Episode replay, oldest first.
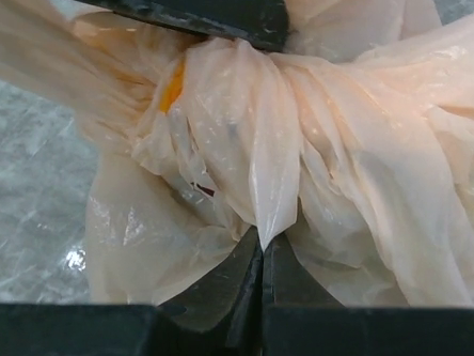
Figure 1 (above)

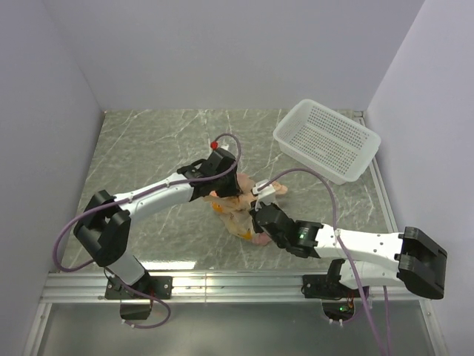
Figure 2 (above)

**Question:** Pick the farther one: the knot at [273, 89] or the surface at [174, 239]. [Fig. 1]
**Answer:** The surface at [174, 239].

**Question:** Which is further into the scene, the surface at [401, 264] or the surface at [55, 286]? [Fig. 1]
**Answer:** The surface at [55, 286].

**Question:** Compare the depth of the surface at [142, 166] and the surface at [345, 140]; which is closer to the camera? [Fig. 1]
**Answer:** The surface at [345, 140].

